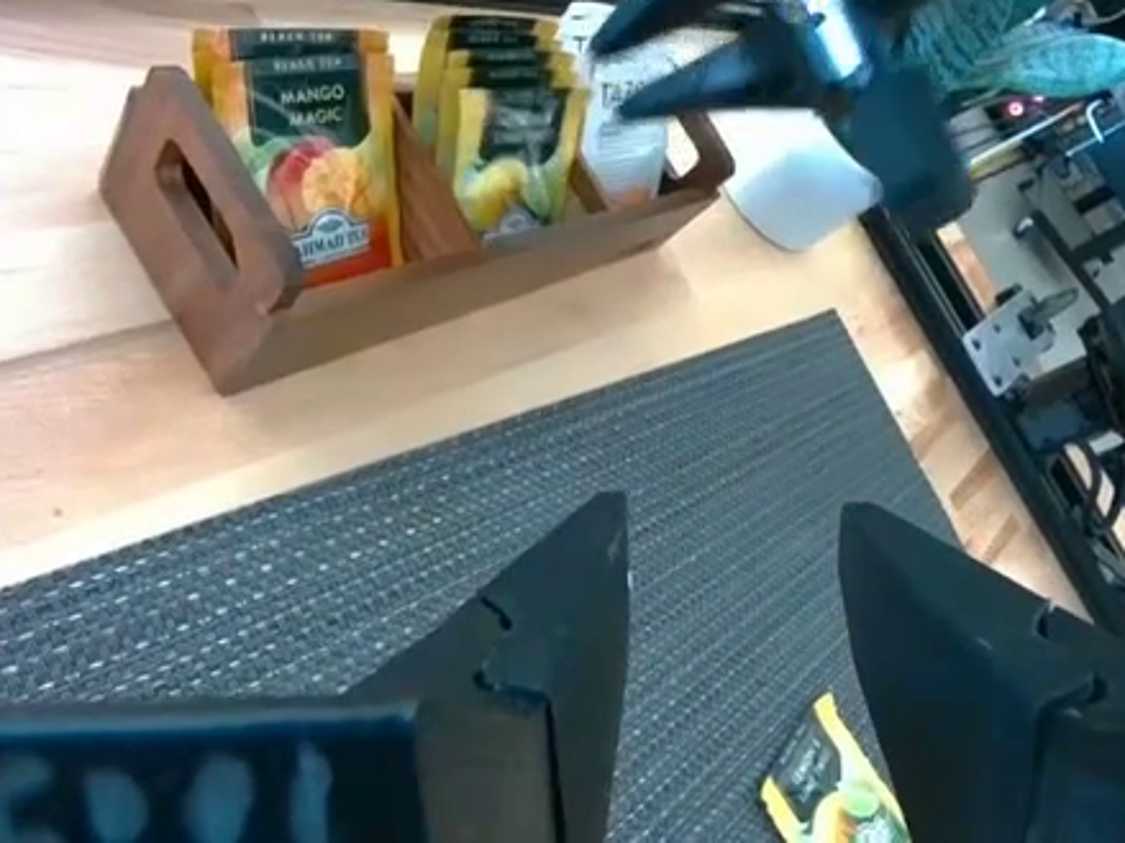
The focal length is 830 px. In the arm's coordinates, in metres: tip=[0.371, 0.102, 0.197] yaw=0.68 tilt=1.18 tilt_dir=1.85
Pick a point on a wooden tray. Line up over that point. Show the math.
Wooden tray: at (231, 306)
Where the gripper would land: (228, 781)
Offset right in the image ≈ -0.050 m
Offset up in the image ≈ 0.110 m
Image right, in the arm's axes = (cos(yaw), sin(yaw)) = (cos(0.68), sin(0.68)) = (0.778, 0.629)
Image up, in the arm's axes = (-sin(yaw), cos(yaw)) = (-0.629, 0.778)
Move = offset right × image right + offset up × image up = -0.050 × (0.778, 0.629) + 0.110 × (-0.629, 0.778) = (-0.108, 0.054) m
Target = tip + move = (0.371, 0.102) + (-0.108, 0.054) = (0.263, 0.156) m
Length of the move = √((-0.108)² + 0.054²) = 0.121 m
Lined up before moving (within 0.02 m)? 0.121 ≥ 0.02, so no
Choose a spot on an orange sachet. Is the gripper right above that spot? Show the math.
Orange sachet: at (306, 139)
Where the gripper would land: (228, 781)
Offset right in the image ≈ -0.053 m, ignoring height (the point only appears right of the landing spot because of the viewpoint)
Offset up in the image ≈ 0.166 m
Image right, in the arm's axes = (cos(yaw), sin(yaw)) = (cos(0.68), sin(0.68)) = (0.778, 0.629)
Image up, in the arm's axes = (-sin(yaw), cos(yaw)) = (-0.629, 0.778)
Move = offset right × image right + offset up × image up = -0.053 × (0.778, 0.629) + 0.166 × (-0.629, 0.778) = (-0.146, 0.096) m
Target = tip + move = (0.371, 0.102) + (-0.146, 0.096) = (0.225, 0.198) m
Length of the move = √((-0.146)² + 0.096²) = 0.175 m
Lined up (within 0.02 m)? 0.175 ≥ 0.02, so no
